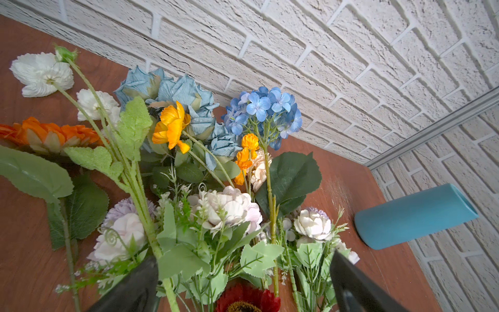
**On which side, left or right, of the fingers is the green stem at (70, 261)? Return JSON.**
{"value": "left"}

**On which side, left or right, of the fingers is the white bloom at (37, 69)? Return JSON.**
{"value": "left"}

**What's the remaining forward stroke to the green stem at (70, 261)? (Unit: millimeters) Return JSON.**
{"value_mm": 64}

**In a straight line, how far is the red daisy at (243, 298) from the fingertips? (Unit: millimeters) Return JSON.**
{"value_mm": 207}

